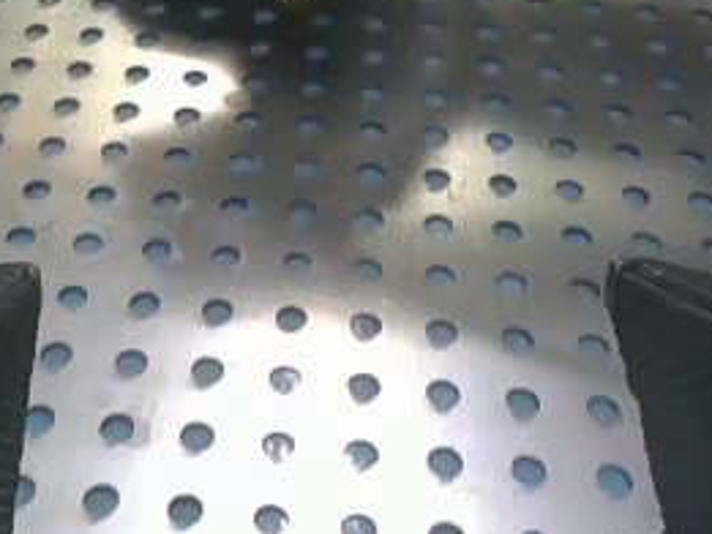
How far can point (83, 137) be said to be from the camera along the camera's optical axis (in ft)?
0.803

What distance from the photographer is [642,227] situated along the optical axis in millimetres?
240

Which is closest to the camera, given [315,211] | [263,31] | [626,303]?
[626,303]

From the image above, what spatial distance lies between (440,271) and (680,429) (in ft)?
0.436

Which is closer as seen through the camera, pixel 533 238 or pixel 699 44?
pixel 533 238

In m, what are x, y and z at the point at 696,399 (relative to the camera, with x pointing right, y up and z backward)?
(0.028, -0.011, -0.093)

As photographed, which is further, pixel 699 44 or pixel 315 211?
pixel 699 44

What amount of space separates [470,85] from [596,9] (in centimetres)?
5.4

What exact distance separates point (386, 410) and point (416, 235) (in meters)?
0.046

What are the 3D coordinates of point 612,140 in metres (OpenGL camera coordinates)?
(0.059, 0.030, -0.259)

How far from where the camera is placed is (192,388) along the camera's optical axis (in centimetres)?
20.1

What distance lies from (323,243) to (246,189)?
0.023 m

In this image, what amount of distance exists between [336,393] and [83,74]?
0.114 m

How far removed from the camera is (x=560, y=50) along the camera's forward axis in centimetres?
28.3

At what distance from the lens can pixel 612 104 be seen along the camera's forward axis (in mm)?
269

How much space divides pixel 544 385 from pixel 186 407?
6.7cm

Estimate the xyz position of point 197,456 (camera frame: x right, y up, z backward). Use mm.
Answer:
(-28, -34, -191)

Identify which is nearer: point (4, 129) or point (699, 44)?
point (4, 129)

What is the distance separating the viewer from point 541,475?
196 millimetres

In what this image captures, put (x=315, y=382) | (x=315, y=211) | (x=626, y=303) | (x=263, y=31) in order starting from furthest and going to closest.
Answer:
(x=263, y=31) → (x=315, y=211) → (x=315, y=382) → (x=626, y=303)

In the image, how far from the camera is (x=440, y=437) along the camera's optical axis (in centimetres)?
20.0

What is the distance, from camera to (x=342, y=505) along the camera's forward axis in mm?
188

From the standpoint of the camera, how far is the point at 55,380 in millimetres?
198
